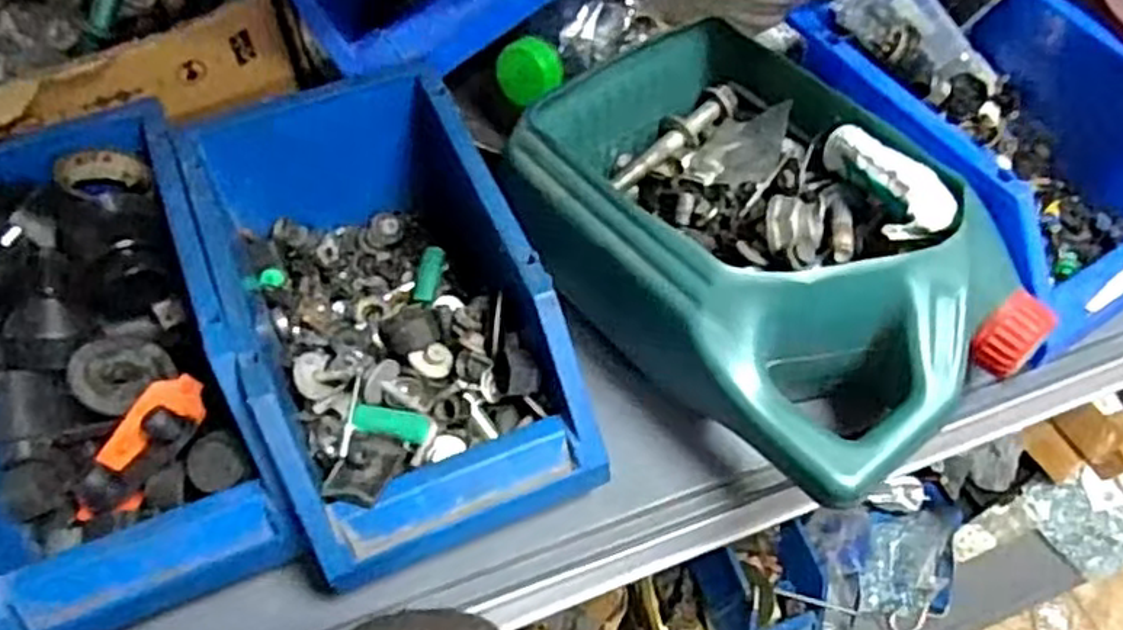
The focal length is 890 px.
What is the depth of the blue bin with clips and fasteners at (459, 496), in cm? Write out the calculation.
Endpoints: (295, 96), (477, 538)
Real size ≈ 25.9 cm
Apparent size = sqrt((477 - 295)^2 + (538 - 96)^2) = 478 px
Depth = focal length * real size / apparent size = 890 * 25.9 / 478 = 48.2 cm
